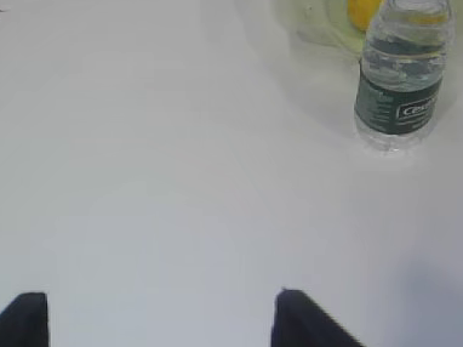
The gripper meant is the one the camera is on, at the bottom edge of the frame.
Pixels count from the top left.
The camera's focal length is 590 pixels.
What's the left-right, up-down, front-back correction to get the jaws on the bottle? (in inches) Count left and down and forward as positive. [-6.8, -0.6, 12.4]
